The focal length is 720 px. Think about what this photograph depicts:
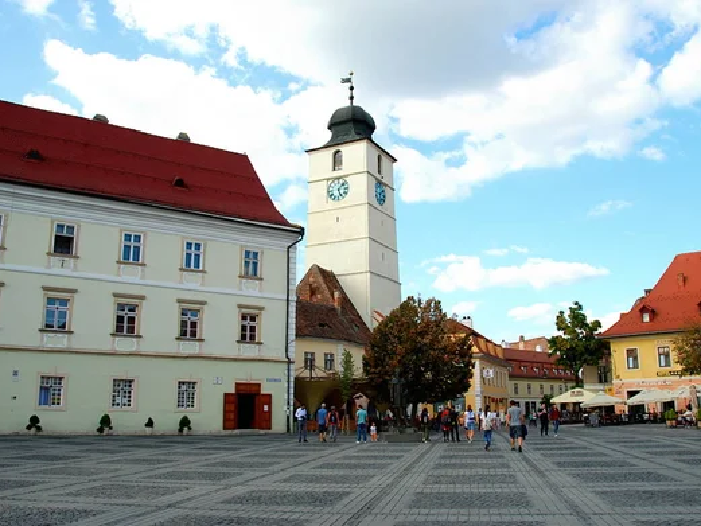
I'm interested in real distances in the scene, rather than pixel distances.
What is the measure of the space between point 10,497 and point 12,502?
0.64 metres

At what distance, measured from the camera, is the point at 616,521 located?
9.29 m

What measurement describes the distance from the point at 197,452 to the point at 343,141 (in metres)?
52.7

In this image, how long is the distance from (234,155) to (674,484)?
31766 mm

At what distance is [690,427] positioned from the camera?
38184mm

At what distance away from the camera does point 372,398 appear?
44.3 m

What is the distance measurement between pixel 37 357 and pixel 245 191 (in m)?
13.6

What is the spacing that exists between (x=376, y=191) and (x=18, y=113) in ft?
135

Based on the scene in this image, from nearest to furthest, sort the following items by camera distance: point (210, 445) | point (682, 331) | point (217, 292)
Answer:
1. point (210, 445)
2. point (217, 292)
3. point (682, 331)

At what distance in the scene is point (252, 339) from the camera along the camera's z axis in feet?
115

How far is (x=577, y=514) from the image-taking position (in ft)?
32.4

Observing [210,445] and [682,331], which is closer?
[210,445]

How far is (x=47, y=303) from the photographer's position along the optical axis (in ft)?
97.9

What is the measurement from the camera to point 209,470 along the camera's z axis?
16.5 metres

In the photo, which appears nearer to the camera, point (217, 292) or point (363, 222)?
point (217, 292)

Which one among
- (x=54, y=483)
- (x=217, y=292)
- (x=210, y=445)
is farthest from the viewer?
(x=217, y=292)

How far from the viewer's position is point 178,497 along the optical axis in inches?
469

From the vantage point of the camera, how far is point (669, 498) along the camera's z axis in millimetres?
11281

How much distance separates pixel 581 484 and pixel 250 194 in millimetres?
27690

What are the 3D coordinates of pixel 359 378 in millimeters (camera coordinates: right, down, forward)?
(611, 7479, 46340)

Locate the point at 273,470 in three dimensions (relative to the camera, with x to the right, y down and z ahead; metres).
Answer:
(-1.79, 4.85, 16.79)

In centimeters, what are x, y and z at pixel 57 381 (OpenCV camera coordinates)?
(-1201, 485, 2953)

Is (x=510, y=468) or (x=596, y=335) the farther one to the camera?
(x=596, y=335)
